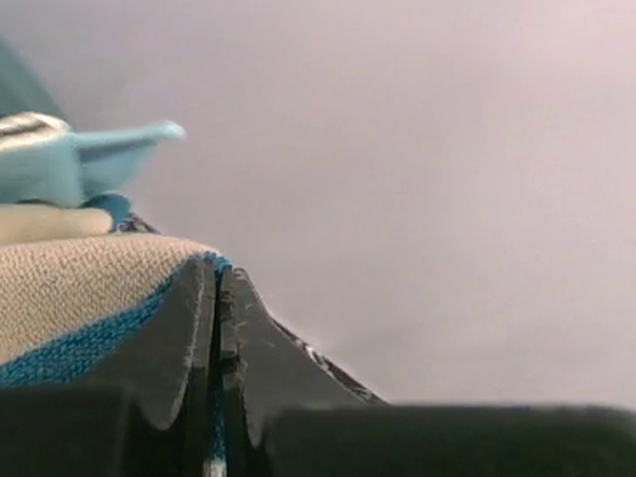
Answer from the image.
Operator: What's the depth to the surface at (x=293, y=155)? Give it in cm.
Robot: 50.1 centimetres
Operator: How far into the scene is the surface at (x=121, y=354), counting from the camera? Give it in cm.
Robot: 9.2 centimetres
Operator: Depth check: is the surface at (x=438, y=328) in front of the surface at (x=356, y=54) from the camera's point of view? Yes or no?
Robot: No
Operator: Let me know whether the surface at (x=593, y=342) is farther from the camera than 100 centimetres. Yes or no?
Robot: No
